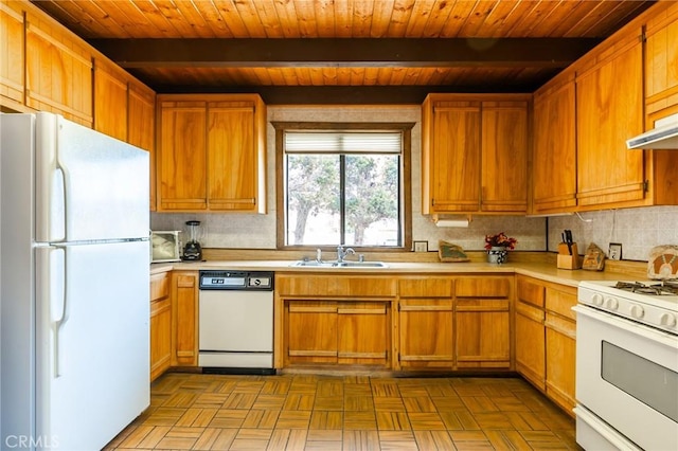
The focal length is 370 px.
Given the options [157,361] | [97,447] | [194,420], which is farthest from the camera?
[157,361]

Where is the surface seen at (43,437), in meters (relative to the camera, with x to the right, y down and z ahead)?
(-1.25, 0.90, 1.58)

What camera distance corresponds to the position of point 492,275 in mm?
2986

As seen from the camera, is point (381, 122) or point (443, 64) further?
point (381, 122)

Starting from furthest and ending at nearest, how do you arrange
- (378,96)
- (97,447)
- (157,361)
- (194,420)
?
1. (378,96)
2. (157,361)
3. (194,420)
4. (97,447)

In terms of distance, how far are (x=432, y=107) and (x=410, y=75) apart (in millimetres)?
338

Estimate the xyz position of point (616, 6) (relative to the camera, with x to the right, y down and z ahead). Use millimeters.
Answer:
(1674, -1322, 2262)

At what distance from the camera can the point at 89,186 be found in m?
1.82

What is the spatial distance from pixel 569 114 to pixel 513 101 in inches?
25.0

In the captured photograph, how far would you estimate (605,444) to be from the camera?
1802 mm

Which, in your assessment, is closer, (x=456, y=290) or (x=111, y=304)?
(x=111, y=304)

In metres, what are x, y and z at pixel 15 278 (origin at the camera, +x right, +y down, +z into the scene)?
(-1.38, 0.23, 1.59)

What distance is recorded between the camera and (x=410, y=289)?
2.98m

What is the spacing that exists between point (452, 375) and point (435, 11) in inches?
104

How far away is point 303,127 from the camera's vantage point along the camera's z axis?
3633mm

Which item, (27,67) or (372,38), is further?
(372,38)

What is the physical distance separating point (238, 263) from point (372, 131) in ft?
5.80

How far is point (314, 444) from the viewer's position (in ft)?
6.84

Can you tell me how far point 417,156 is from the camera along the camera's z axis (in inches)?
142

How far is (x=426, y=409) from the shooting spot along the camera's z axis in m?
2.49

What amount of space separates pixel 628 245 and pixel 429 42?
197 centimetres

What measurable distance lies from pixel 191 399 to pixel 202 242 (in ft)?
4.85

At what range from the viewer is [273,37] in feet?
8.68
